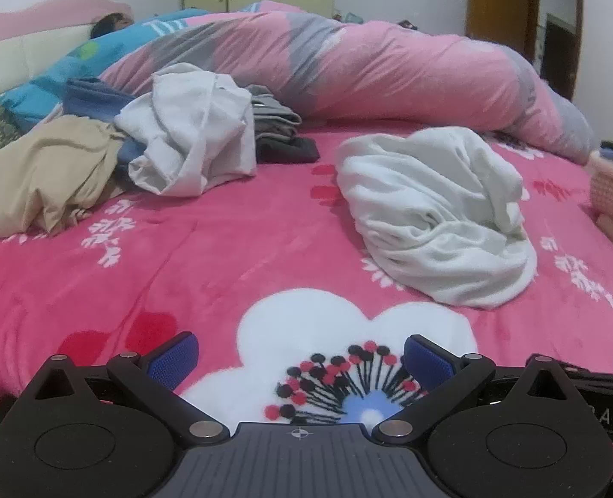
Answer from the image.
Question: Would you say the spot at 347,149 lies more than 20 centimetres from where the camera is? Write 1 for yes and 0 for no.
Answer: 1

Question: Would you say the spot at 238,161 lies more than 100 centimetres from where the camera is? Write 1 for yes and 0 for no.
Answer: 0

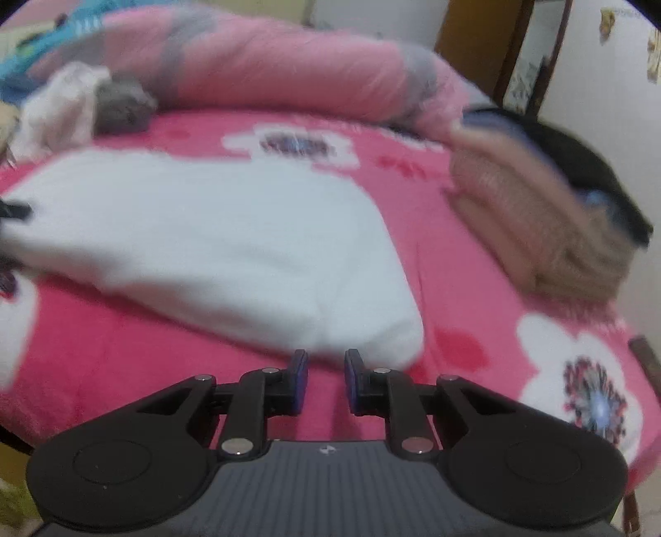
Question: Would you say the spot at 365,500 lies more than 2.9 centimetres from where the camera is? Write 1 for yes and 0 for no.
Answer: 1

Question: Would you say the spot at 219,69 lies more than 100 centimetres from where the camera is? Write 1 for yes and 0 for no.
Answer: 0

